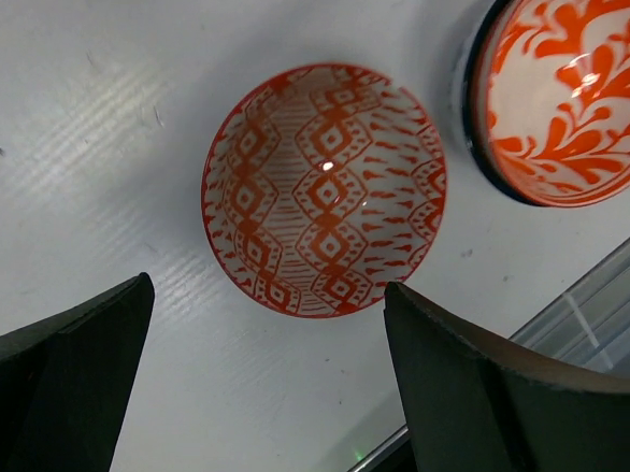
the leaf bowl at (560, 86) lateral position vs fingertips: 15.9 cm right
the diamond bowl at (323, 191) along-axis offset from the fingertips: 9.1 cm
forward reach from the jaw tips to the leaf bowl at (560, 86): 13.6 cm
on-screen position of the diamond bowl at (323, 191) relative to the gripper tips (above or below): above
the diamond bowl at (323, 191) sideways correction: 2.6 cm right
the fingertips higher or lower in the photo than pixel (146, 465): higher
